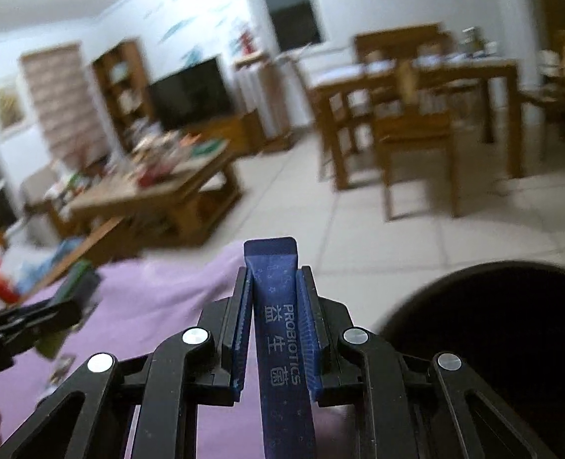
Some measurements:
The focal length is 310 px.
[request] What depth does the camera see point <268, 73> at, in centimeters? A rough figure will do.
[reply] 307 cm
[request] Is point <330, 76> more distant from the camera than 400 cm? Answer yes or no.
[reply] no
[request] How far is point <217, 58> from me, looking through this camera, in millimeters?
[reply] 3055 mm
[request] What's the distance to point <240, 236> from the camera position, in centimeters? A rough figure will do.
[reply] 197 cm
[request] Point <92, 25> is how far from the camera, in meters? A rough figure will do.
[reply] 3.37 m
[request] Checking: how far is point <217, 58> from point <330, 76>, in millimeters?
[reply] 1783 mm
